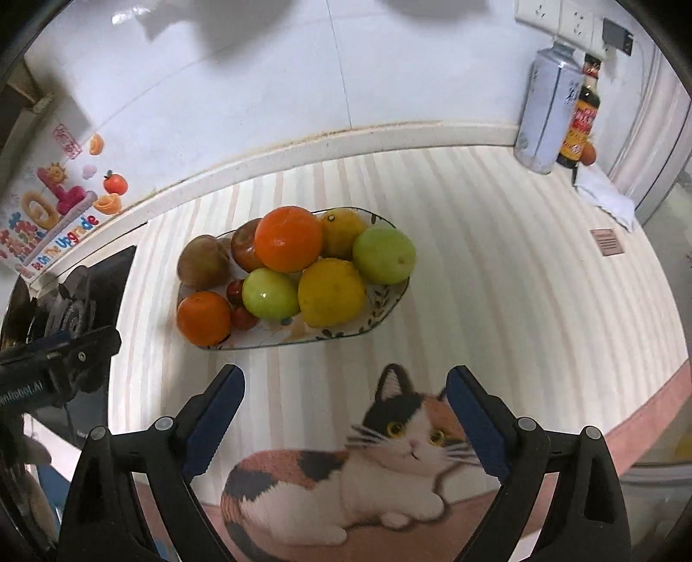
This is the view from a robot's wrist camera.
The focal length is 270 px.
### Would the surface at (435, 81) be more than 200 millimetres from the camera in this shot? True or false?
True.

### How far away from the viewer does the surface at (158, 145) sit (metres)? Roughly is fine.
0.31 metres.

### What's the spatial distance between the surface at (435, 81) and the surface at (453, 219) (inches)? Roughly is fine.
9 inches.

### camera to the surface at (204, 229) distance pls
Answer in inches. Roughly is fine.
15 inches.

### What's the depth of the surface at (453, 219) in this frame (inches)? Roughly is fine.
12 inches.

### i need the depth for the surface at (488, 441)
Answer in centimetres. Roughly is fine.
7 centimetres.

